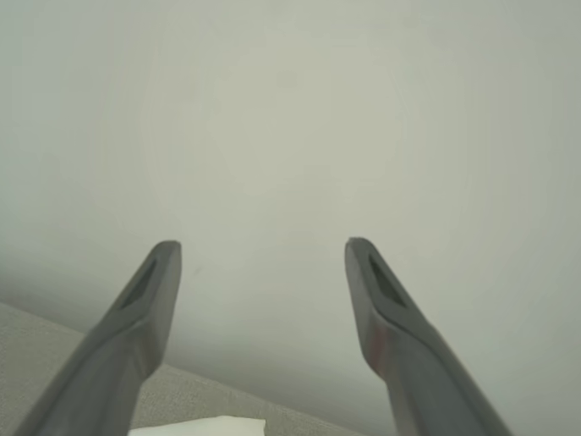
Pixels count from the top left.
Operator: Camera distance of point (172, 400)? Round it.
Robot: I'd say 12in.
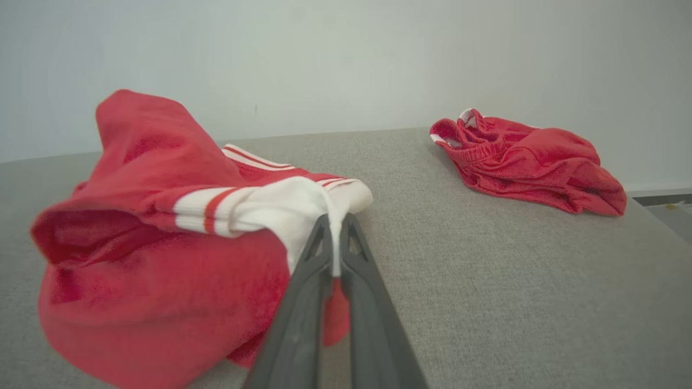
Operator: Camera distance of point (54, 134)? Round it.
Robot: I'd say 22in.
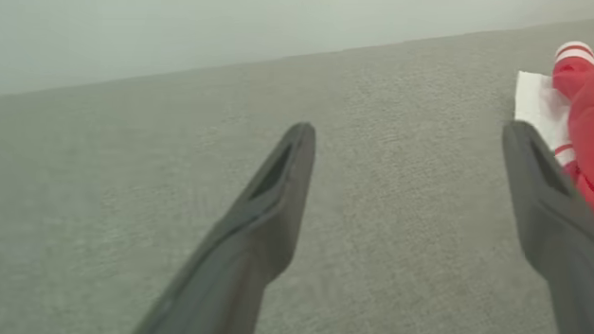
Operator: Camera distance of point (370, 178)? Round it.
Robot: I'd say 10in.
